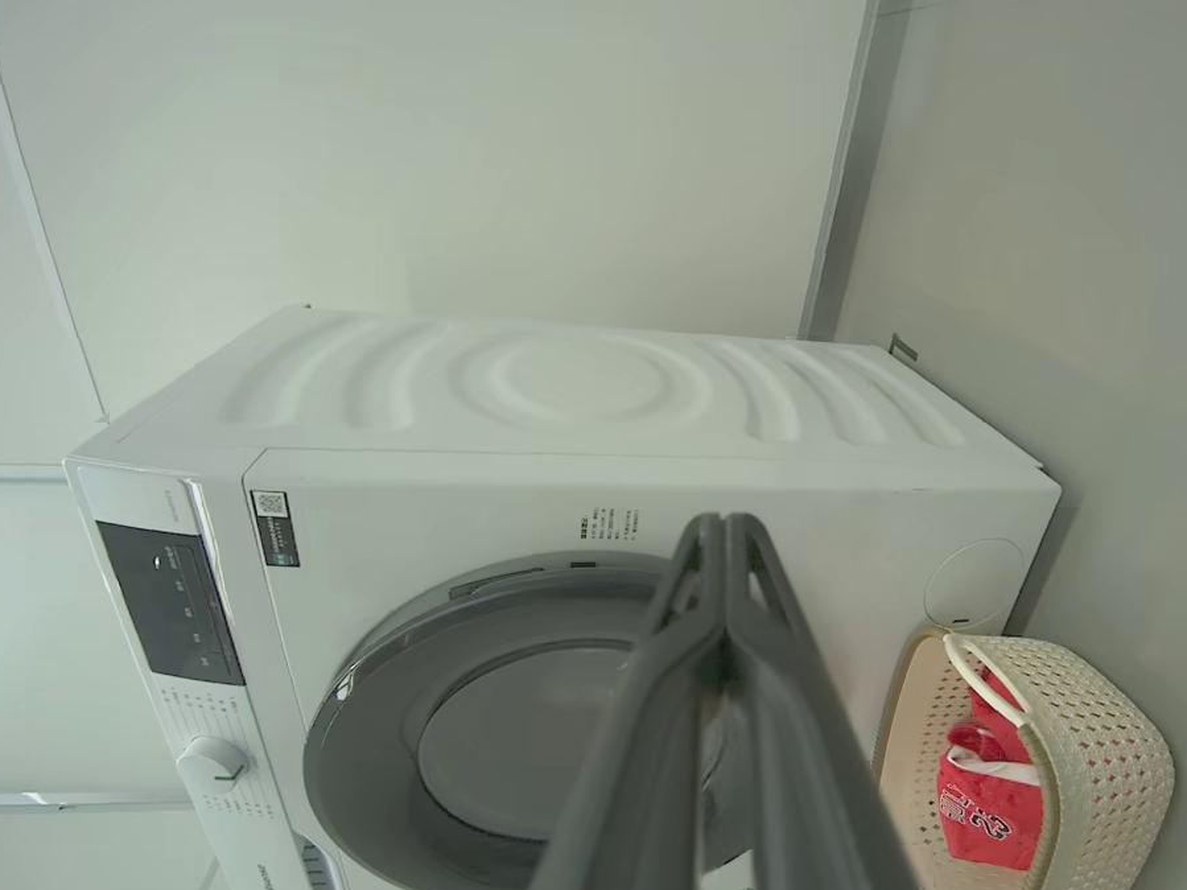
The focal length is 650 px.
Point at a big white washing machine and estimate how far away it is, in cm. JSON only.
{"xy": [392, 503], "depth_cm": 44.7}
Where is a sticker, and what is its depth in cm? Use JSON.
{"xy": [275, 530], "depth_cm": 43.9}
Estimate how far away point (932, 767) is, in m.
0.636
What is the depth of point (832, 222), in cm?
96.2
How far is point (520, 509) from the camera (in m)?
0.464
